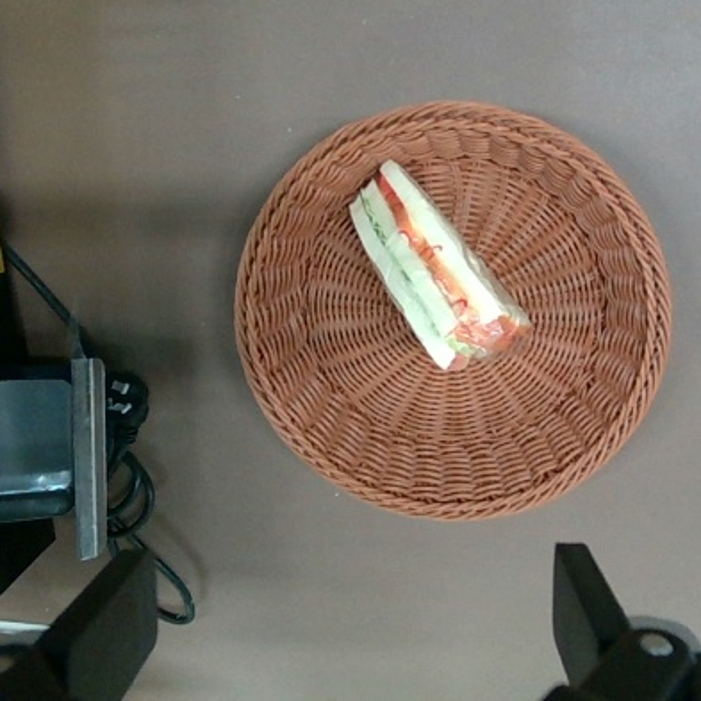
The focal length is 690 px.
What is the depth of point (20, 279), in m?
0.528
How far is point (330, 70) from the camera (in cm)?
48.2
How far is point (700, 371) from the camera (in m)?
0.526
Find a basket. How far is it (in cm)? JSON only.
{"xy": [493, 437], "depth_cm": 53.0}
